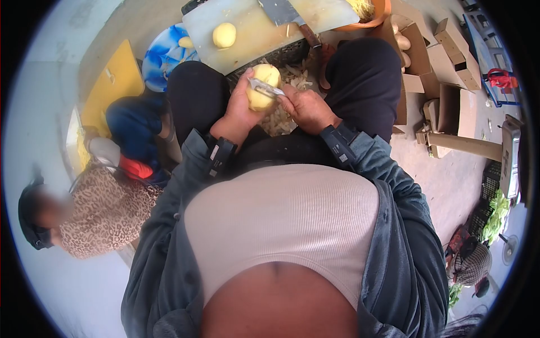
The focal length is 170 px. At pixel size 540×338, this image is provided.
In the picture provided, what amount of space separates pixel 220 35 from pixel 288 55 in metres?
0.293

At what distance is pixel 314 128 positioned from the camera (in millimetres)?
290

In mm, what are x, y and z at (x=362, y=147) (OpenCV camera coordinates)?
(166, -29, 268)

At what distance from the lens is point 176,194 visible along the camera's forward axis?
26.8cm

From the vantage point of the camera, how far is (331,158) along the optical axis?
0.255 metres

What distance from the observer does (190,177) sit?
0.275m

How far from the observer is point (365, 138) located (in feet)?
0.907

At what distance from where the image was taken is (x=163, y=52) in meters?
0.681

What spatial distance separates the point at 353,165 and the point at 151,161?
0.621 m

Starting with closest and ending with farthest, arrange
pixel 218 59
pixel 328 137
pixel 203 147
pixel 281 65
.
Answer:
pixel 328 137 → pixel 203 147 → pixel 218 59 → pixel 281 65

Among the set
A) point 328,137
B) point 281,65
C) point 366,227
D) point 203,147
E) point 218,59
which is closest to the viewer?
point 366,227

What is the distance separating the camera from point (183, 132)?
333 millimetres

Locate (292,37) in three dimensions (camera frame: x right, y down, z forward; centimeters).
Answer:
(7.6, -38.8, 41.9)

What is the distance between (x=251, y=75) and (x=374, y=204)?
0.295 metres

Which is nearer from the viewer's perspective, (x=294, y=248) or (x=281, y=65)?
(x=294, y=248)

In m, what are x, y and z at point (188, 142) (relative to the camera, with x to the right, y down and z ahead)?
(-0.147, -0.041, 0.296)

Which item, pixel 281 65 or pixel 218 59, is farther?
pixel 281 65

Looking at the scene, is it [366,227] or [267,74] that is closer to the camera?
[366,227]

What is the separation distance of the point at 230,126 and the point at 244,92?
0.075 meters

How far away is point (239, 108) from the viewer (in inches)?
12.20

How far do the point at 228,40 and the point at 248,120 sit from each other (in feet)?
1.000

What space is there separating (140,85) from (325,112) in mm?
666

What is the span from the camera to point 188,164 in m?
0.287
